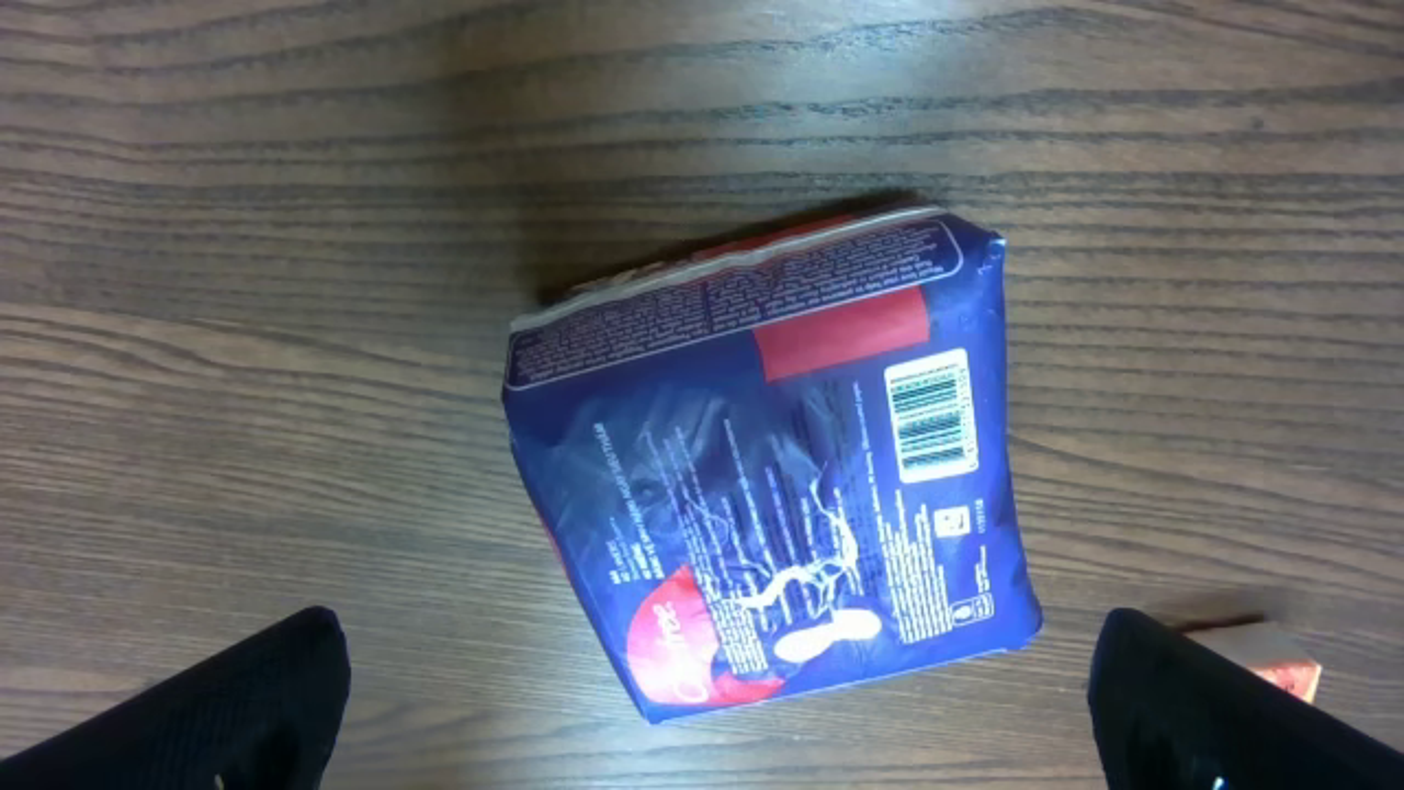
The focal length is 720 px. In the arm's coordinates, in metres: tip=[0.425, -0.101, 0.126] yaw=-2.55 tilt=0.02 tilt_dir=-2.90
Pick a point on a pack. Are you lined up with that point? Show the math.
Pack: at (753, 393)
Going straight down, the gripper lands at: (693, 400)
Error right in the image ≈ 0.013 m
Error up in the image ≈ 0.002 m
Image right, in the arm's axes = (cos(yaw), sin(yaw)) = (cos(-2.55), sin(-2.55)) = (-0.830, -0.558)
Image up, in the arm's axes = (-sin(yaw), cos(yaw)) = (0.558, -0.830)
Move = error right · image right + error up · image up = 0.013 · (-0.830, -0.558) + 0.002 · (0.558, -0.830) = (-0.010, -0.009) m
Goal = tip + move = (0.425, -0.101) + (-0.010, -0.009) = (0.415, -0.110) m
Length of the move = √((-0.010)² + (-0.009)²) = 0.013 m
Lined up (within 0.02 m)? 0.013 < 0.02, so yes
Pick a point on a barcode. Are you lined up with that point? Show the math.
Barcode: at (929, 382)
Going straight down, the gripper lands at: (693, 400)
Error right in the image ≈ 0.052 m
Error up in the image ≈ 0.005 m
Image right, in the arm's axes = (cos(yaw), sin(yaw)) = (cos(-2.55), sin(-2.55)) = (-0.830, -0.558)
Image up, in the arm's axes = (-sin(yaw), cos(yaw)) = (0.558, -0.830)
Move = error right · image right + error up · image up = 0.052 · (-0.830, -0.558) + 0.005 · (0.558, -0.830) = (-0.040, -0.033) m
Goal = tip + move = (0.425, -0.101) + (-0.040, -0.033) = (0.385, -0.134) m
Length of the move = √((-0.040)² + (-0.033)²) = 0.052 m
Lined up (within 0.02 m)? 0.052 ≥ 0.02, so no
